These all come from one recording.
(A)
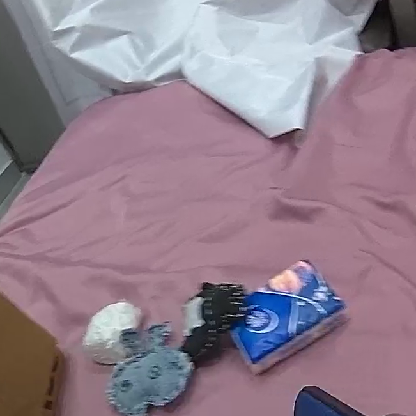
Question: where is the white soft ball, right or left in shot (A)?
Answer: left

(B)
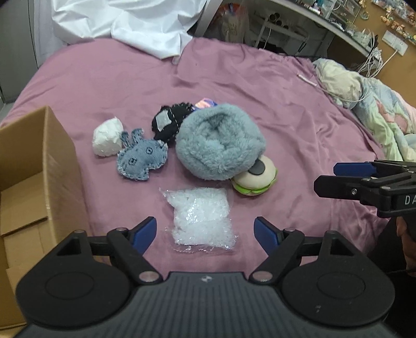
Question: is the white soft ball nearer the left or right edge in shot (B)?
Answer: left

